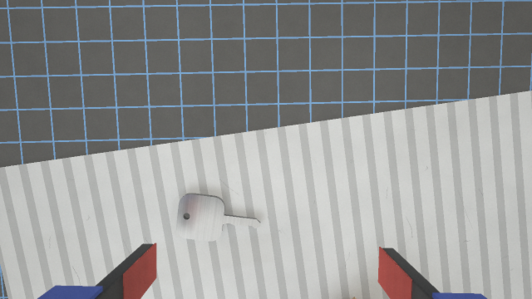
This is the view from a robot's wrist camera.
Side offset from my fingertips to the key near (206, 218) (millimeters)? Left 36 millimeters.
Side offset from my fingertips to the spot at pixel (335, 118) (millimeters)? Right 40 millimeters.
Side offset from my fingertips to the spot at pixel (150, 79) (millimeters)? Left 67 millimeters.
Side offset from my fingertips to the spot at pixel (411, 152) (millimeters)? Right 86 millimeters.
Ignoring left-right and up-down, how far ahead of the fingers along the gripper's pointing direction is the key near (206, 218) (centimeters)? Approximately 3.5 centimeters.
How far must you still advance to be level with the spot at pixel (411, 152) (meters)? Approximately 0.042 meters.
